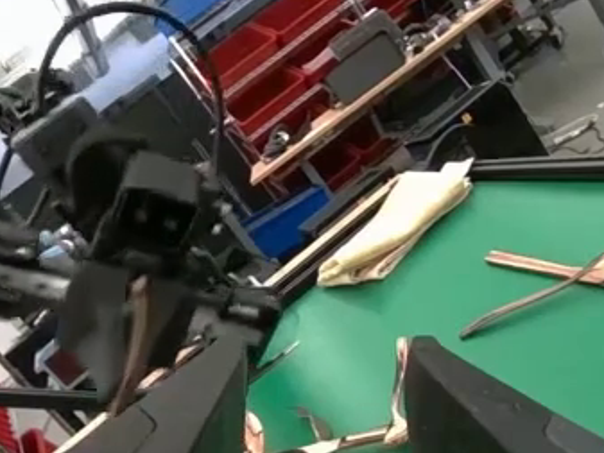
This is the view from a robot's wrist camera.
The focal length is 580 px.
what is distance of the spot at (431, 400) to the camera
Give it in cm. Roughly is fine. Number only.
9
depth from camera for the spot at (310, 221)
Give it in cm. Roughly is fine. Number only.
263
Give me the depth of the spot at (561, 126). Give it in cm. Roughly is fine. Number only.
321
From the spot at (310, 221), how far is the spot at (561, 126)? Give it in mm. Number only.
1562
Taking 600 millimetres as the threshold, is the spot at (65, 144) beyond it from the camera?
No.
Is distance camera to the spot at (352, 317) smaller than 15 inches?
No.
